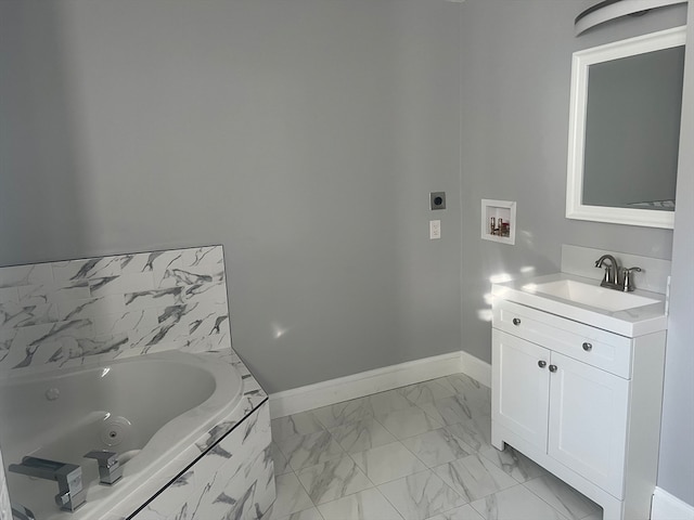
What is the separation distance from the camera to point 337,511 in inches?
89.1

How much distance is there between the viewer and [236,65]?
2.73 metres

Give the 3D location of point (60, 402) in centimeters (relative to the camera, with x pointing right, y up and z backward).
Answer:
(-133, -66, -249)

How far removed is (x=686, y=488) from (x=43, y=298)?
2777 mm

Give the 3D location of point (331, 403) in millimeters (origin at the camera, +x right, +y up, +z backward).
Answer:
(-94, -861, -3230)

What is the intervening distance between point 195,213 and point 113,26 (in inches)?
36.7

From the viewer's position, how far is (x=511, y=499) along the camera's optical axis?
2.29 m

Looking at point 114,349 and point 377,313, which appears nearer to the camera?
point 114,349

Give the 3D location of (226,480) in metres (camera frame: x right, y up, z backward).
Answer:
(-0.45, -0.82, -1.99)

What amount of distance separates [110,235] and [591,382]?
7.31 feet

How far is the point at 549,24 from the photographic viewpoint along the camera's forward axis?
263cm

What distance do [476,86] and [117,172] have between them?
204cm

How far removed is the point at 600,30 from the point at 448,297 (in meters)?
1.74

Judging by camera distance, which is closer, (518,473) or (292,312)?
(518,473)

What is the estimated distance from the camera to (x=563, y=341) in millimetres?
2168

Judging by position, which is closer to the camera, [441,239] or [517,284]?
[517,284]

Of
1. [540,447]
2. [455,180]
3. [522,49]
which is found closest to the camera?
[540,447]

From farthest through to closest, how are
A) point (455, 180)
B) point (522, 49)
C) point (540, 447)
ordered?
point (455, 180), point (522, 49), point (540, 447)

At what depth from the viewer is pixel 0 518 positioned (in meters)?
1.08

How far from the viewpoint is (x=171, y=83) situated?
2.62 m

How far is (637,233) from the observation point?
230 cm

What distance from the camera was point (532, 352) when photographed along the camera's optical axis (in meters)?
2.33

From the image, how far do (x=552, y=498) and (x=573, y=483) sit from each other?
0.14 metres
